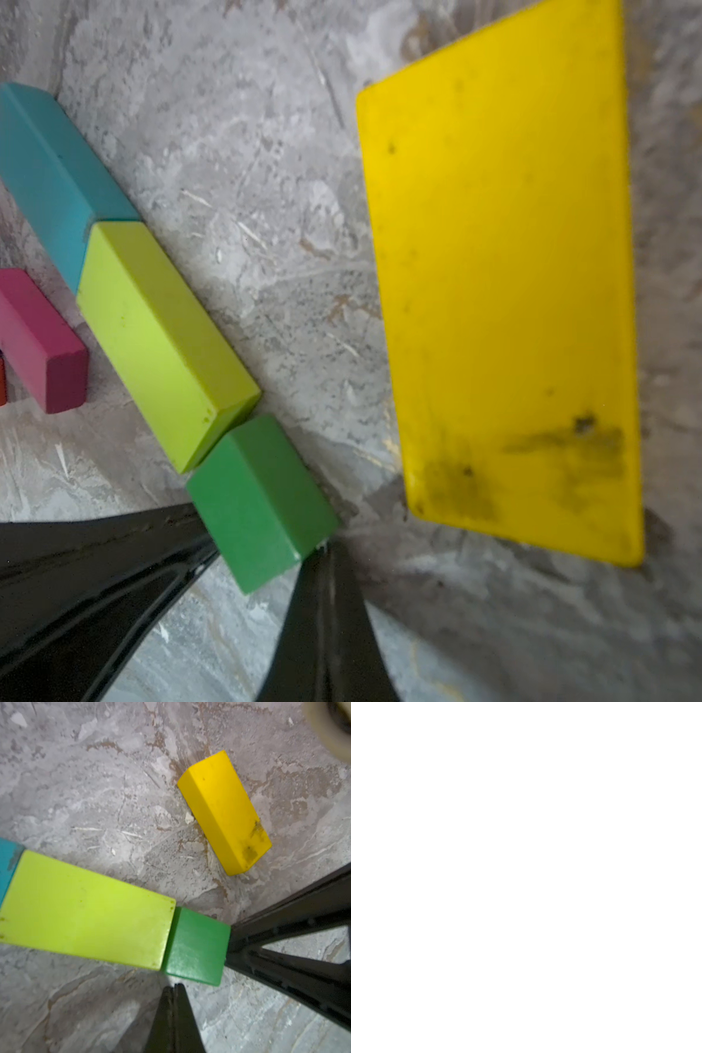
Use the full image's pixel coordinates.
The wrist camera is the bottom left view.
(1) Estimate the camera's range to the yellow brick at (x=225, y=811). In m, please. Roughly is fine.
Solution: About 0.10 meters.
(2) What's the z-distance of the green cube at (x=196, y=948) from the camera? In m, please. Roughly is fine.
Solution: About 0.09 meters.
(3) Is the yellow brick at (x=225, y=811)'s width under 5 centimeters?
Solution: Yes.
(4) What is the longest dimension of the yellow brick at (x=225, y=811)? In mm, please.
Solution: About 59 millimeters.
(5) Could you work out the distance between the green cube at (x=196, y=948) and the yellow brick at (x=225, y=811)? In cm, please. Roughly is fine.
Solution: About 7 centimeters.
